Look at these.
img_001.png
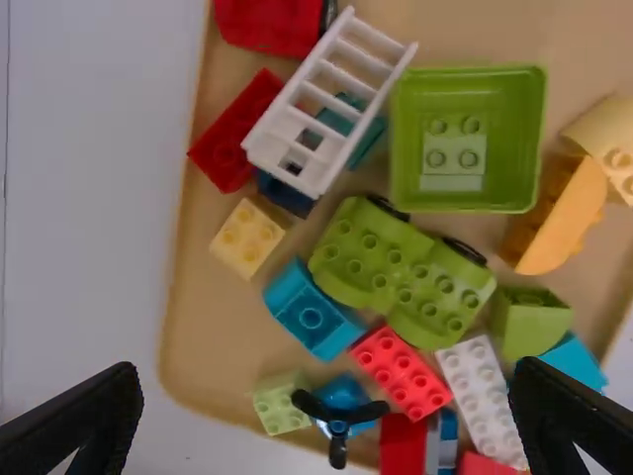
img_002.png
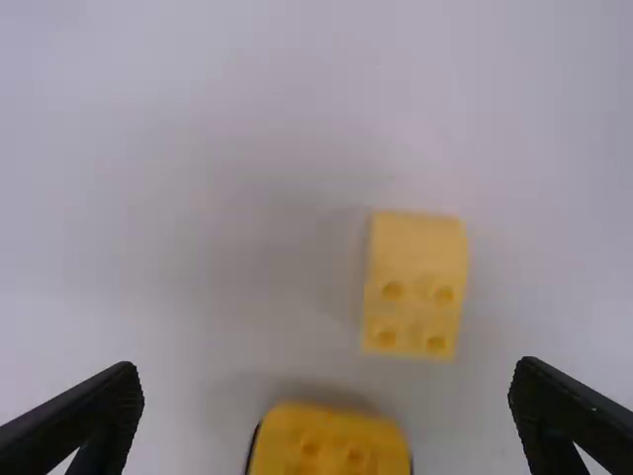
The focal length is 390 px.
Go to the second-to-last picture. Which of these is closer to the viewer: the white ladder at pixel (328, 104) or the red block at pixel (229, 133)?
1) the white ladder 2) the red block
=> 1)
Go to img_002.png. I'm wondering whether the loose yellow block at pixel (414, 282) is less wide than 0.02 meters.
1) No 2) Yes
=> 1)
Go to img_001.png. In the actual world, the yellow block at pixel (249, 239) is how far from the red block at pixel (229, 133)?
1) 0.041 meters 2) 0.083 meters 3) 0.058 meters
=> 3)
